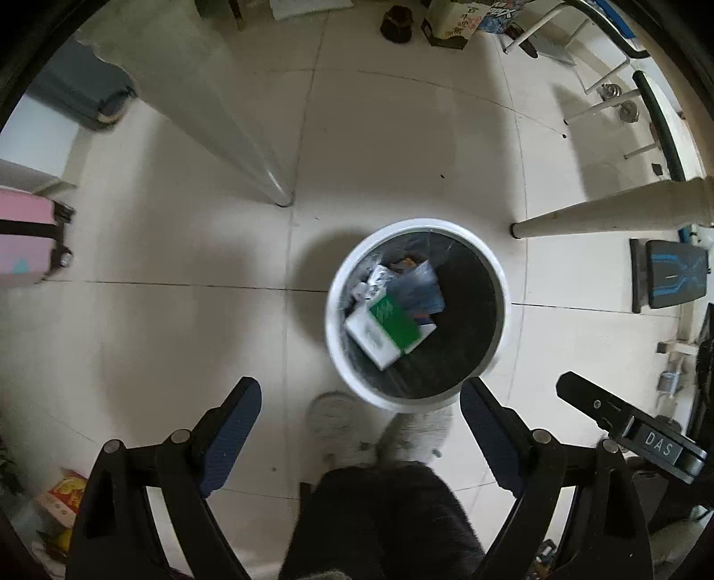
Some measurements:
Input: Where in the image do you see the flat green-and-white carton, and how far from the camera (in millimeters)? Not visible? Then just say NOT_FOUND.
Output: 384,328, 383 millimeters
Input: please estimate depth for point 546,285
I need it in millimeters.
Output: about 640 millimeters
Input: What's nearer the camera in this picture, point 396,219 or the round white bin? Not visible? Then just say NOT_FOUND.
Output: the round white bin
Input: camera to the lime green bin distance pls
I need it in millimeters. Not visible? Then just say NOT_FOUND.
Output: NOT_FOUND
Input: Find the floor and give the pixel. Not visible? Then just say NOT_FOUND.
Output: 188,339
